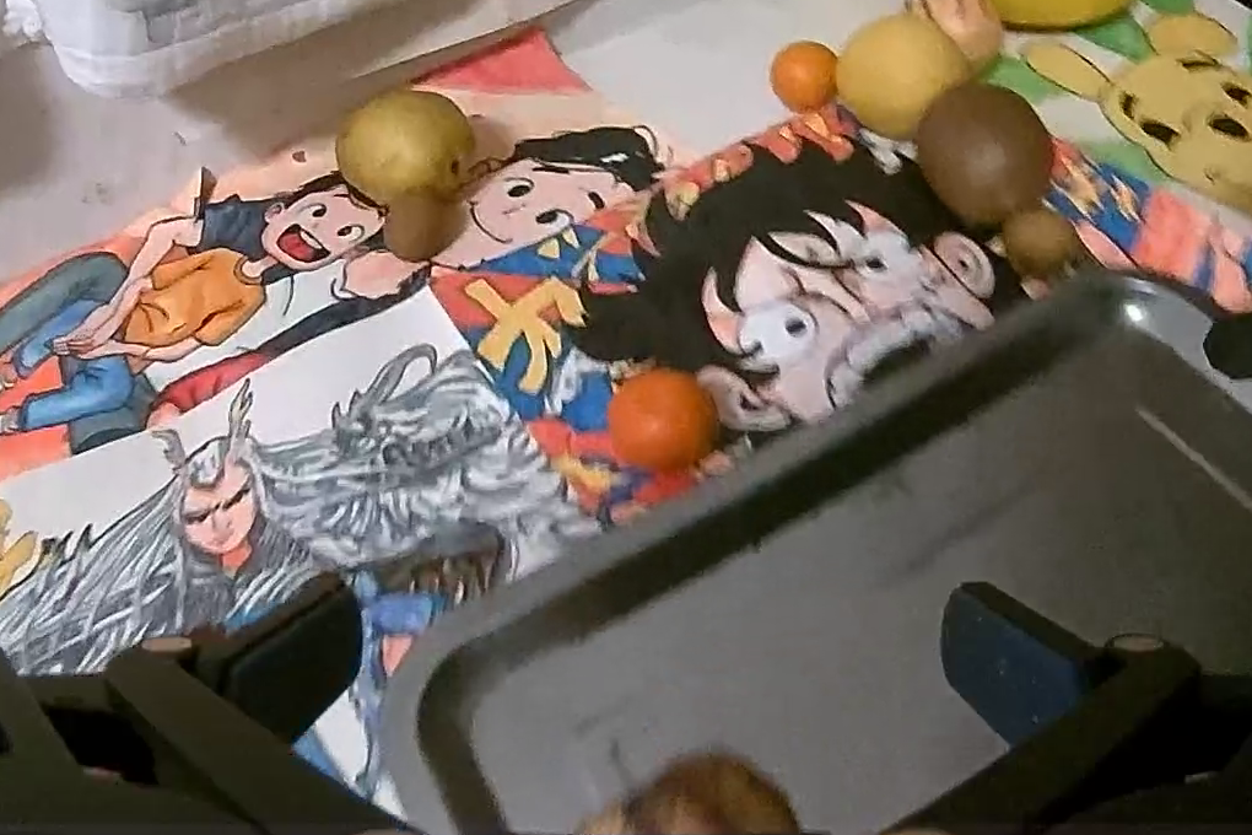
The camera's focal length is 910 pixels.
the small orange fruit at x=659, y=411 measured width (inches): 1.3
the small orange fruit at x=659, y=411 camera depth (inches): 10.9
